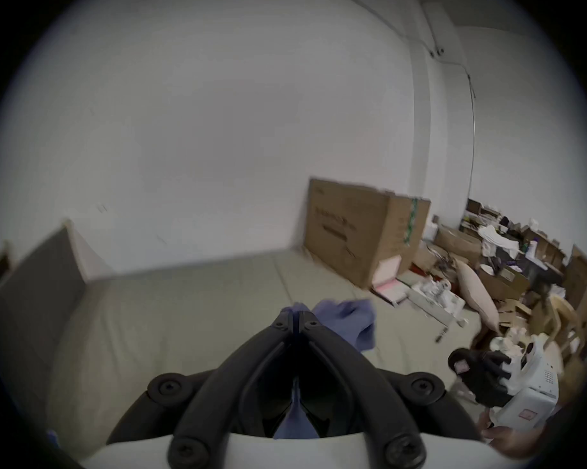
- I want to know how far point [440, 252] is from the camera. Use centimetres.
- 123.5cm
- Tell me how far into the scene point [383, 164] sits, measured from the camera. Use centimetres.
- 151.3cm
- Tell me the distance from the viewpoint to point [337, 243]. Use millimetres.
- 1013mm
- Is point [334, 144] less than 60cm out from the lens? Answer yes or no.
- no
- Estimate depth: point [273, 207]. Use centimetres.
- 112.3cm
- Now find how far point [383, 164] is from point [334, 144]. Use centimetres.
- 64.9cm
